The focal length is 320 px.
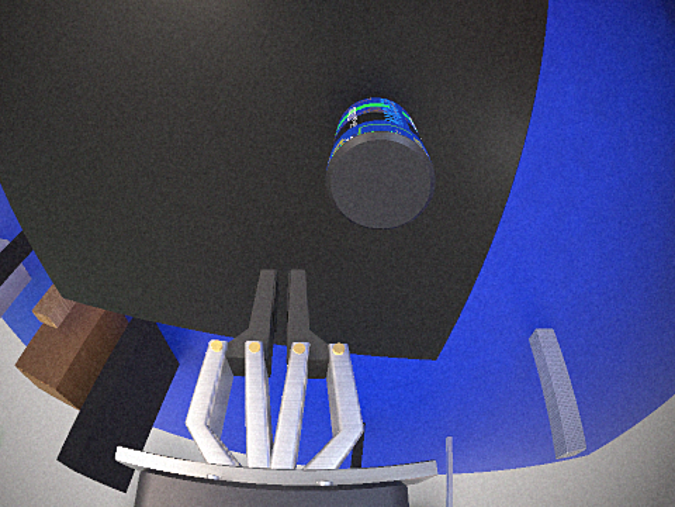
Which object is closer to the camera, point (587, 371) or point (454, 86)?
point (454, 86)

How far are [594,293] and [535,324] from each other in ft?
1.195

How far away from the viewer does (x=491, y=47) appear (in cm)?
22.2

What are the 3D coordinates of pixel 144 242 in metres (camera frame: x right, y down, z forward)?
(-0.281, -0.016, 0.408)

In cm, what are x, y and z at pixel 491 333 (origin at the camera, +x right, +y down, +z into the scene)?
(80.4, 40.4, 149.8)

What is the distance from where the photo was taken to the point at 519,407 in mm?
2086

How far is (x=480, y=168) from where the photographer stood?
0.983ft

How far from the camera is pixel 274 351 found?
1768mm

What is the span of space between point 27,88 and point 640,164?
5.690ft

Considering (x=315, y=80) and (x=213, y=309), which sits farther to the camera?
(x=213, y=309)

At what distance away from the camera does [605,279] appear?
120.5cm

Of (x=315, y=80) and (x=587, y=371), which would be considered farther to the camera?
(x=587, y=371)

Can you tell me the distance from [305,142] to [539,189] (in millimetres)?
1030

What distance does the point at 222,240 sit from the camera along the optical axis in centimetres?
39.1

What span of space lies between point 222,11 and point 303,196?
0.685 feet

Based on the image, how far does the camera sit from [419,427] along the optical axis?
237.2cm

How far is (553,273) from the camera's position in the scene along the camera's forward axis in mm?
1218
